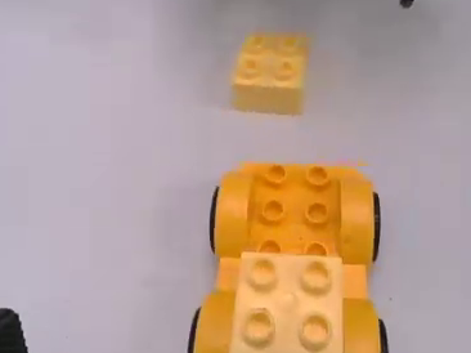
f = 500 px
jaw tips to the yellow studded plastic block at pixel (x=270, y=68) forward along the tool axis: 16 centimeters
